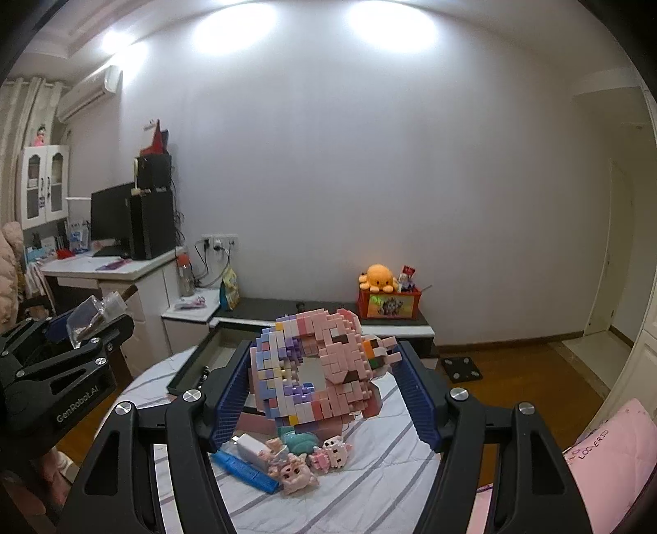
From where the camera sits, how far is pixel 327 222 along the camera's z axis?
55.07 inches

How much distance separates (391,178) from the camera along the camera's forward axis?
4.307ft

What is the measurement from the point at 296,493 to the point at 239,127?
62.33 inches

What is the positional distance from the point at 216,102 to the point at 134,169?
63.2cm

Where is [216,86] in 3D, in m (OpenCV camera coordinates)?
(-0.660, -1.208, 1.110)

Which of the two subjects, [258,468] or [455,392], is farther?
[258,468]

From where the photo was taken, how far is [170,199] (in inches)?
49.01

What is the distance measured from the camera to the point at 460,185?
1306 millimetres

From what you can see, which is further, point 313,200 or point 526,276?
point 526,276

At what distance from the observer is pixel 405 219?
1388mm

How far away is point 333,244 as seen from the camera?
1.439 meters

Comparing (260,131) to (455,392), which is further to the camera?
(260,131)

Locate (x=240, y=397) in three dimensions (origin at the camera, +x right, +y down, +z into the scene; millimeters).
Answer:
(-32, 44, 86)

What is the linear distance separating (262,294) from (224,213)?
551mm

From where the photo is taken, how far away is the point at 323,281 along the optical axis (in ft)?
4.972

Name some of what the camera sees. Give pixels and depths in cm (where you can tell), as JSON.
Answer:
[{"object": "pink box", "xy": [251, 419], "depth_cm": 31.9}, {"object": "charger", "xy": [253, 446], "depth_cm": 27.2}, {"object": "brick model", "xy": [316, 366]}, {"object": "table", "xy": [390, 444], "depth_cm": 31.2}, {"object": "bottle", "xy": [94, 312]}, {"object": "blue case", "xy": [246, 468], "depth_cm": 25.5}]

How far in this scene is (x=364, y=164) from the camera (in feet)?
4.230

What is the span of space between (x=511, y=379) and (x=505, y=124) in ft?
5.802
